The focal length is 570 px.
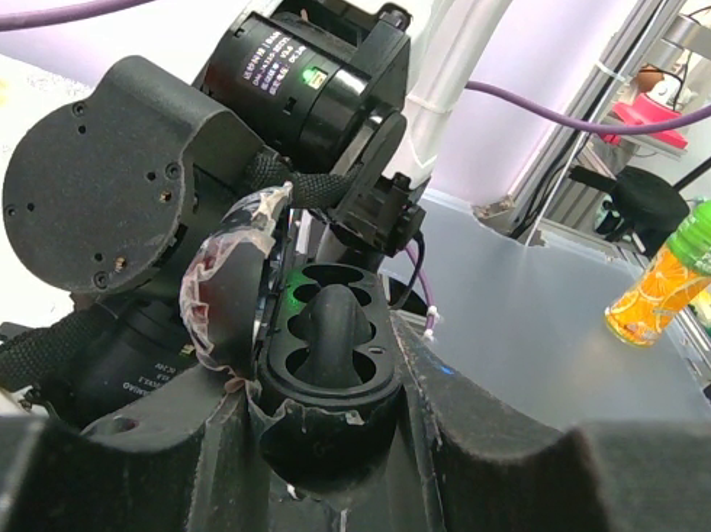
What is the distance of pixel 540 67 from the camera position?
71.5 cm

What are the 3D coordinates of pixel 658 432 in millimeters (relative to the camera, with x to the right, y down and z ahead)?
(18, 10, 34)

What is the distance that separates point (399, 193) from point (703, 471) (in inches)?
16.42

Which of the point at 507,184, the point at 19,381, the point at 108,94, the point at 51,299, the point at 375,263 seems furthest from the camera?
the point at 507,184

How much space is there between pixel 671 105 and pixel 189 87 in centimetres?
149.8

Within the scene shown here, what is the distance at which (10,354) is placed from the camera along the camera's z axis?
20.9 centimetres

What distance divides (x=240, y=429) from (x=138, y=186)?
0.100 meters

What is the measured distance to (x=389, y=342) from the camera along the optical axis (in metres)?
0.115

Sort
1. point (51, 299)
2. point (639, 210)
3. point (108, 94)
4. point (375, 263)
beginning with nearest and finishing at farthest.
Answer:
point (108, 94) < point (51, 299) < point (375, 263) < point (639, 210)

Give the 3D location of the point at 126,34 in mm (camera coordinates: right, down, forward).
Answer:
(-285, -290, 688)

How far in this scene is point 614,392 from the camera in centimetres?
60.7

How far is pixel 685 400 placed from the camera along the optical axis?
0.646m

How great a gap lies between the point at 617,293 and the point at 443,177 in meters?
0.286

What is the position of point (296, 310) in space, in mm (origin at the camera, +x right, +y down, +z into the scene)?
(-12, 9, 112)

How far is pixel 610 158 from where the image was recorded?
4.420ft

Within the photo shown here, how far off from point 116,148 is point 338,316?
8.9 cm

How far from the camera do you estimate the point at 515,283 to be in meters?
0.707

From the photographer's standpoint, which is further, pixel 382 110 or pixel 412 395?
pixel 382 110

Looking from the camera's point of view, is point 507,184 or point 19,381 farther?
point 507,184

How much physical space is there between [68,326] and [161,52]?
0.583m

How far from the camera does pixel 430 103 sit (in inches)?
16.40

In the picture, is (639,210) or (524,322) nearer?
(524,322)

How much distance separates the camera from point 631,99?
4.543 ft
